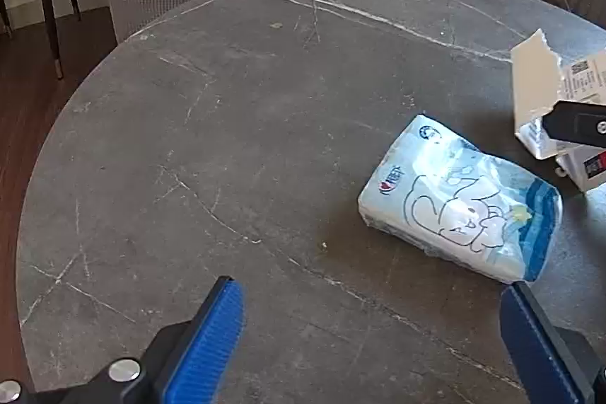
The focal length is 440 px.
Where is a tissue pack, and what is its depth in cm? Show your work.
Pixel: (461, 209)
Edge pixels: (380, 161), (548, 252)
Span in the image = √((548 - 380)² + (252 - 161)²) = 191 px
Actual span ≈ 7.4 cm
Distance = focal length · actual span / span in the image = 440 · 7.4 / 191 = 17.0 cm
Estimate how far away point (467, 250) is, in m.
0.150
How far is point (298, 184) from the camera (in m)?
0.185
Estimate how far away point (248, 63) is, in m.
0.245
